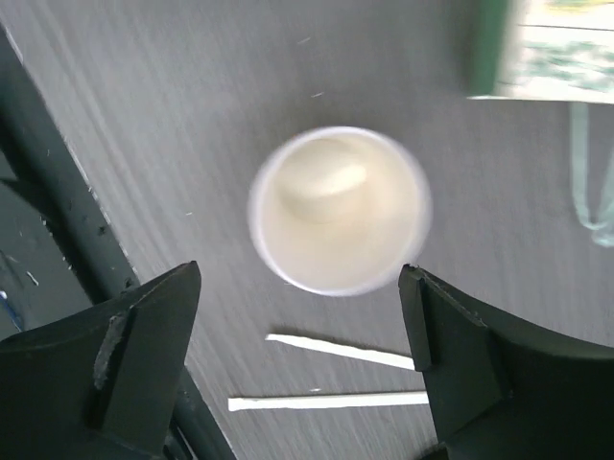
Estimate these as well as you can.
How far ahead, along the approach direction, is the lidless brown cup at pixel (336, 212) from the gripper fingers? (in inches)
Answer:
4.3
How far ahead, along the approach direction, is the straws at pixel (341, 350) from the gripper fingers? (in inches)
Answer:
1.8
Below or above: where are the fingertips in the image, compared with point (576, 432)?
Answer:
above
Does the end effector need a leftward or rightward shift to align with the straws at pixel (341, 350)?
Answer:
right
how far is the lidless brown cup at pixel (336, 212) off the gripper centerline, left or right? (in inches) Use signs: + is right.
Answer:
+0.9
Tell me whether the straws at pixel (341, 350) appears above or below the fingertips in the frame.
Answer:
below
